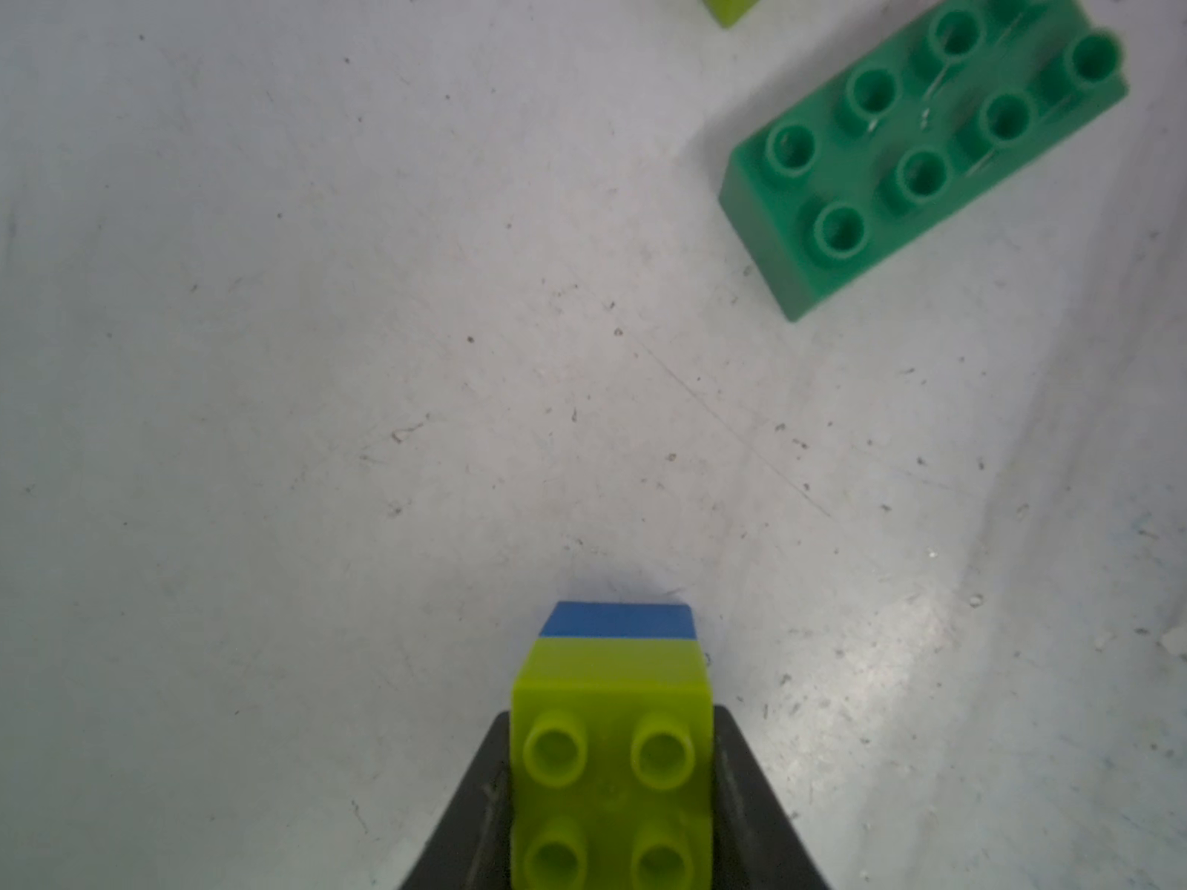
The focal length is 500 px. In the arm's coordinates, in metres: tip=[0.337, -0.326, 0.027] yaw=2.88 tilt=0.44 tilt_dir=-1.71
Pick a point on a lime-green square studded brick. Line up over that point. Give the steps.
Lime-green square studded brick: at (610, 709)
Going straight down, the gripper lands at: (609, 729)
Offset right in the picture ≈ 0.002 m
Offset up in the picture ≈ 0.016 m
Picture right, in the arm's axes = (cos(yaw), sin(yaw)) = (cos(2.88), sin(2.88)) = (-0.966, 0.259)
Picture up, in the arm's axes = (-sin(yaw), cos(yaw)) = (-0.259, -0.966)
Move = offset right × picture right + offset up × picture up = 0.002 × (-0.966, 0.259) + 0.016 × (-0.259, -0.966) = (-0.006, -0.015) m
Target = tip + move = (0.337, -0.326) + (-0.006, -0.015) = (0.331, -0.341) m
Distance to move = √((-0.006)² + (-0.015)²) = 0.016 m
Lined up before the move (within 0.02 m)? 0.016 < 0.02, so yes
